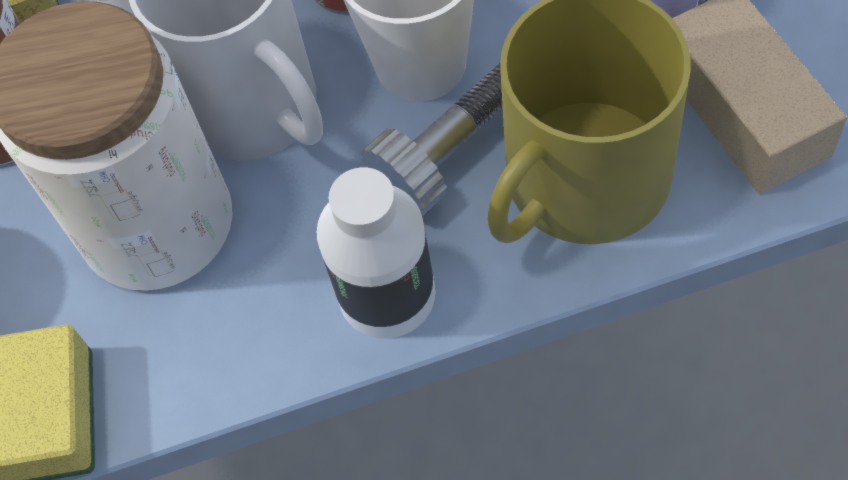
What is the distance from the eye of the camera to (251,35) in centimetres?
63.9

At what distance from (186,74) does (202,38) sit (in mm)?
34

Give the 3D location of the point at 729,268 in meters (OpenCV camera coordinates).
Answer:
(0.162, 0.015, 0.686)

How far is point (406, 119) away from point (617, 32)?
0.14 m

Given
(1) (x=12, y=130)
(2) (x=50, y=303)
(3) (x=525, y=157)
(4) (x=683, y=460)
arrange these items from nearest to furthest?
1. (1) (x=12, y=130)
2. (3) (x=525, y=157)
3. (2) (x=50, y=303)
4. (4) (x=683, y=460)

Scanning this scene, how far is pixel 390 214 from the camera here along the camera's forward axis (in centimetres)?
59.0

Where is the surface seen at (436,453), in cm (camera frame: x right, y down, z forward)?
(1.4, 24.5, 147.9)

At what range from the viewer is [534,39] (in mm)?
653

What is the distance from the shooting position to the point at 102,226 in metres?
0.62

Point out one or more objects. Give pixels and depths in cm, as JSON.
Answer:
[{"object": "mug", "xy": [589, 95], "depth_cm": 71.6}, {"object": "bolt", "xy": [433, 144], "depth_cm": 68.5}]

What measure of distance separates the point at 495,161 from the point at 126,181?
21.4 centimetres

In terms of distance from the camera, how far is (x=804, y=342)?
1.50 m

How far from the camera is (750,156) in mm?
677

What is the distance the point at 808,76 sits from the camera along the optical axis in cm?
67.5

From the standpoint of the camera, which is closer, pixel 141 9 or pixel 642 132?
pixel 642 132

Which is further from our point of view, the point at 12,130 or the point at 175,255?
the point at 175,255

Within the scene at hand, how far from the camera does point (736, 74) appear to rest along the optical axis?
679 mm

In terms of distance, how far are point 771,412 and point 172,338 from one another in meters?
0.96
